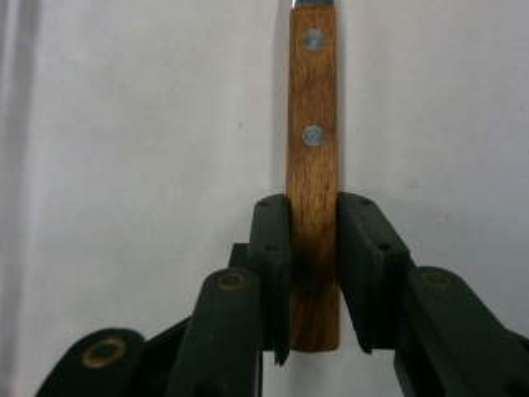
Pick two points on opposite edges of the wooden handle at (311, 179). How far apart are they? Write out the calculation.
Physical size ≈ 1.3 cm
Endpoints: (286, 179), (338, 179)
Apparent size = 338 − 286 = 52 px
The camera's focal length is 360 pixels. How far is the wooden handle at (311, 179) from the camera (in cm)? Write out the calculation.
Depth = focal length × physical size ÷ apparent size = 360 × 1.3 ÷ 52 = 9.0 cm
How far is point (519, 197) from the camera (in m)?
0.105
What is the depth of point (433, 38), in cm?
10.9
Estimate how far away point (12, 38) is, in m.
0.122
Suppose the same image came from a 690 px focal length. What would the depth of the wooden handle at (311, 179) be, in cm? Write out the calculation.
Depth = focal length × physical size ÷ apparent size = 690 × 1.3 ÷ 52 = 17.2 cm
